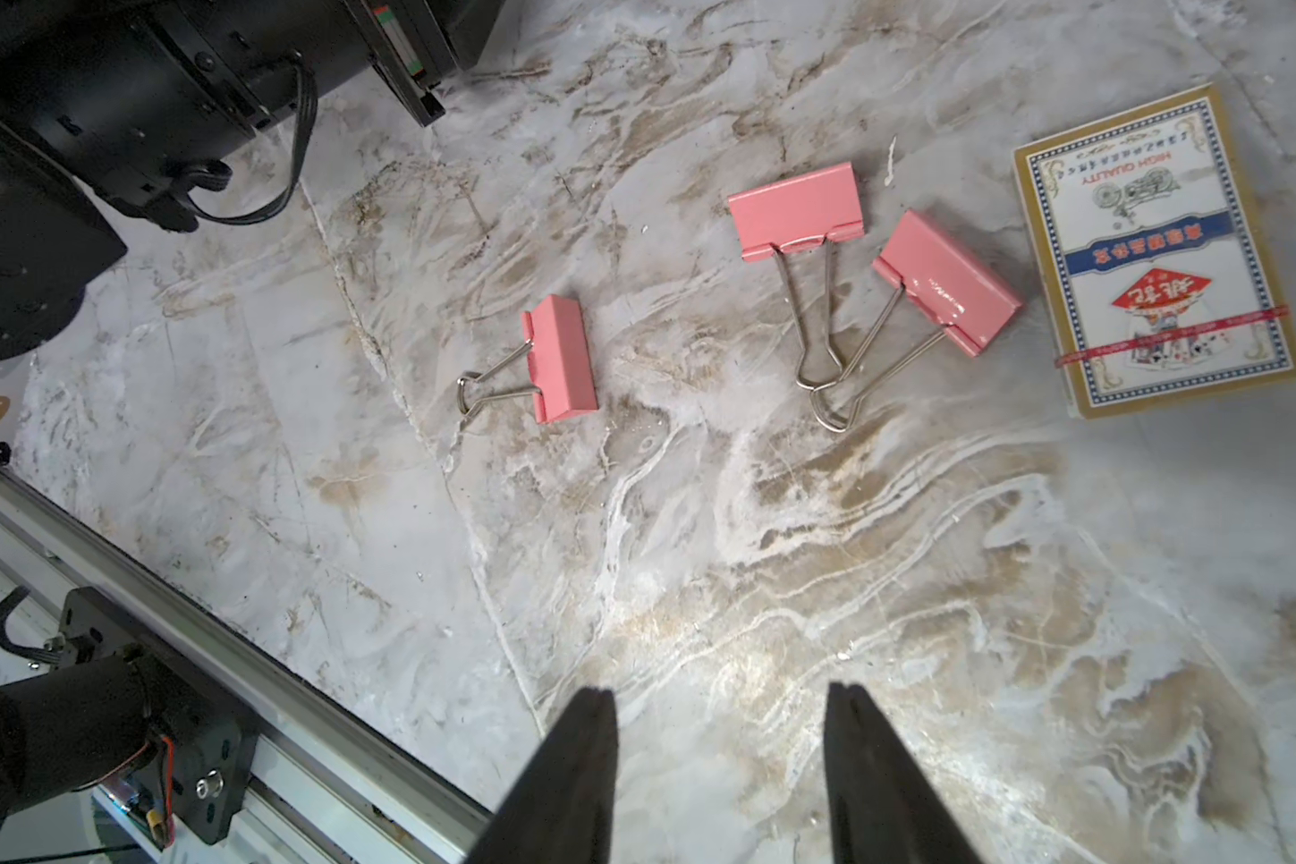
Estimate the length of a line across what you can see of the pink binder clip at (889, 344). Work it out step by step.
Actual size: about 8.0 cm
Endpoints: (821, 424), (970, 252)
Apparent size = sqrt((970 - 821)^2 + (424 - 252)^2) = 228 px
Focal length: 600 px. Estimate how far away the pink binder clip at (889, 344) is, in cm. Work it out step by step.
Distance = focal length * actual size / apparent size = 600 * 8.0 / 228 = 21.1 cm
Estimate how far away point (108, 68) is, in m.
0.200
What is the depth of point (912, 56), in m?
0.238
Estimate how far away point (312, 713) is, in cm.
32.9
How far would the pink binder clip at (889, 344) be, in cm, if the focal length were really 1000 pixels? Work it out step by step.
Distance = focal length * actual size / apparent size = 1000 * 8.0 / 228 = 35.1 cm
